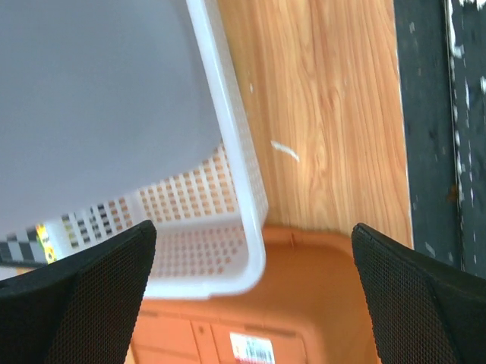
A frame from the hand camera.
The approach-axis offset between the TCP and the basket at pixel (204, 206) is 14.9 centimeters.
The camera sees the barcode label at a depth of 27.1 centimeters.
Seen from the wrist camera, the basket at pixel (204, 206) is offset from the fingertips by 6.1 centimeters left.
The side offset from the fingertips to the barcode label works out to 0.1 centimeters left.
